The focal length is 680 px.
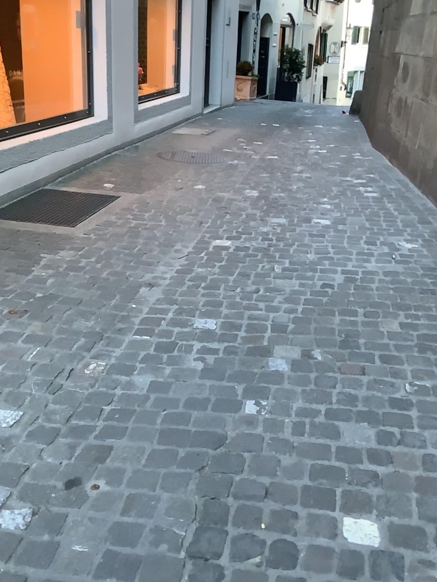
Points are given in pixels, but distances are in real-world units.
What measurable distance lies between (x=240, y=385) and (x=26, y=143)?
10.4 feet

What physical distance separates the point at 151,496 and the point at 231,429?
0.40m

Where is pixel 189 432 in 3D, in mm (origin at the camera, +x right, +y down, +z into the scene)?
(-93, 454, 2187)

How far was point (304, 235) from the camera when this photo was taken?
4.19 meters

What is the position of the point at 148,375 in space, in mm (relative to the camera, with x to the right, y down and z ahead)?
(-263, 317, 2548)

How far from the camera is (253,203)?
4.93 metres

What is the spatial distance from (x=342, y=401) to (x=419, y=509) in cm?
57

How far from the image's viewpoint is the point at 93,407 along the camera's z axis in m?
2.34

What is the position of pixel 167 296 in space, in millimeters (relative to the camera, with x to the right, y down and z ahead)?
(-246, 24, 3257)

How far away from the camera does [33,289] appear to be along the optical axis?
3266mm

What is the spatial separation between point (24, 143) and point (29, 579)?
381 centimetres

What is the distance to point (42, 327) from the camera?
2.88 m

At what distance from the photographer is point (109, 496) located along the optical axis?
1892 millimetres

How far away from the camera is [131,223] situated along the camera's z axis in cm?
440

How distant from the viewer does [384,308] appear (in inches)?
122

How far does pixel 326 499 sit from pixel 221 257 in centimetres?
208

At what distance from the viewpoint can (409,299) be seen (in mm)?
3204
